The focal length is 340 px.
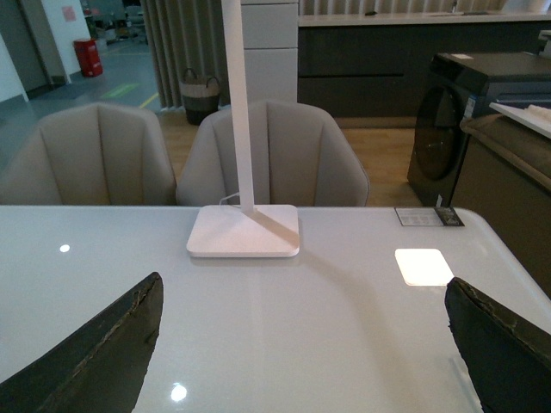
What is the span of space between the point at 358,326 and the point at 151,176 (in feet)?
2.251

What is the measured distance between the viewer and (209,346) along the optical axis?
19.96 inches

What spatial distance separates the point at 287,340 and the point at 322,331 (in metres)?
0.055

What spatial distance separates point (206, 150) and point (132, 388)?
2.886ft

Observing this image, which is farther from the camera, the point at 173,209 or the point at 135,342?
the point at 173,209

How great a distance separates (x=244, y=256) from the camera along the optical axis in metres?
0.670

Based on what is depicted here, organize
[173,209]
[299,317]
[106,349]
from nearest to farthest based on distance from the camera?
[106,349], [299,317], [173,209]

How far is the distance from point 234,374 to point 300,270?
0.231 metres

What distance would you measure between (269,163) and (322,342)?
609mm

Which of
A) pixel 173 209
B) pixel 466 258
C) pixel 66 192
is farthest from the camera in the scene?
pixel 66 192

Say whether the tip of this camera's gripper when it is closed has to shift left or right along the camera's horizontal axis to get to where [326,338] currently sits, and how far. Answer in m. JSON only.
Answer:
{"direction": "right", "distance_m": 0.069}

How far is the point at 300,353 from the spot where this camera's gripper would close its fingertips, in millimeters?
438

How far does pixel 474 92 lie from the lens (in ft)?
5.195

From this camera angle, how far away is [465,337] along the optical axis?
9.0 centimetres

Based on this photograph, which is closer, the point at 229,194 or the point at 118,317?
the point at 118,317

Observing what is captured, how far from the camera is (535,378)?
0.229ft

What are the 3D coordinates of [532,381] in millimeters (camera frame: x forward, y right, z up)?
(70, 53, -35)

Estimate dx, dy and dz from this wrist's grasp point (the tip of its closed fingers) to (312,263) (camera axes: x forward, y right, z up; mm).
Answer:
(558, 64, -79)

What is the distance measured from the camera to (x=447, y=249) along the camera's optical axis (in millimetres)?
685

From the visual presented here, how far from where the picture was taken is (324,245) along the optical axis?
0.704m

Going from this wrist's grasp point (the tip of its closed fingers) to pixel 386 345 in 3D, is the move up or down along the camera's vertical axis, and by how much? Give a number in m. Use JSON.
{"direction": "down", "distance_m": 0.177}

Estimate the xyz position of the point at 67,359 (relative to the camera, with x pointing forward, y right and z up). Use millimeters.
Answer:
(66, -40, -29)

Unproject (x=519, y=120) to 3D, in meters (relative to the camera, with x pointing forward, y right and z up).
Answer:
(1.342, 0.965, 0.359)

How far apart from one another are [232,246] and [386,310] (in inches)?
12.02

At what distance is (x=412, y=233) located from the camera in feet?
2.400

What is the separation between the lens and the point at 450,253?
0.674m

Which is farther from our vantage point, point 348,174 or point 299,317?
point 348,174
